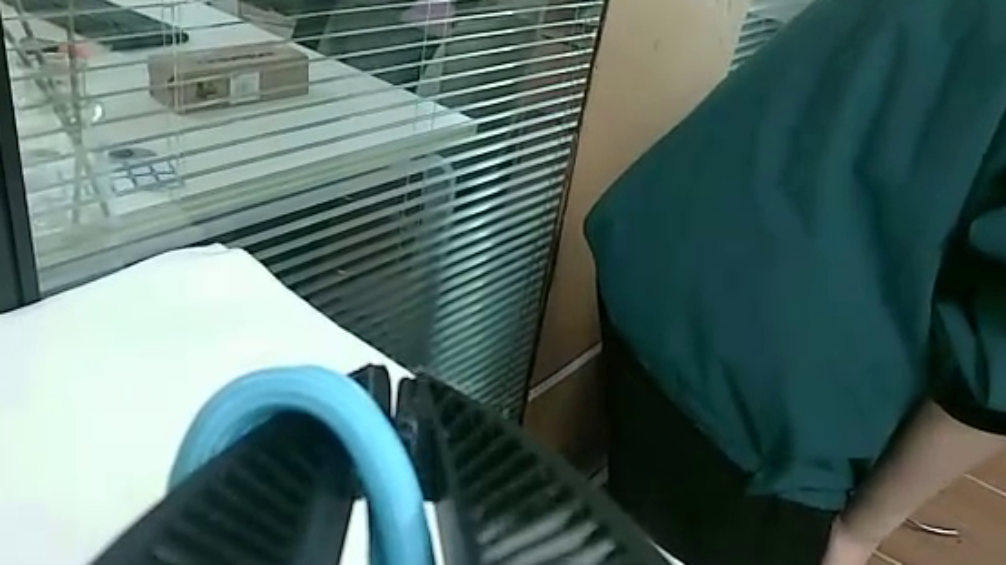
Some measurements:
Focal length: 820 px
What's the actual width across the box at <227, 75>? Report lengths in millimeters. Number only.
55

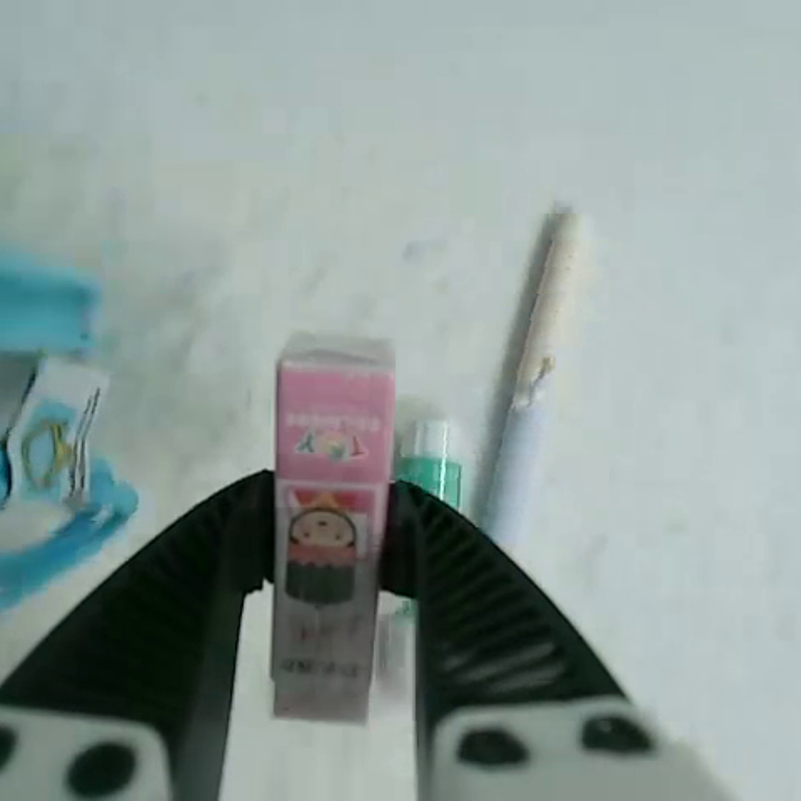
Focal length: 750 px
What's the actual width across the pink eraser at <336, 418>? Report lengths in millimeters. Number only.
18

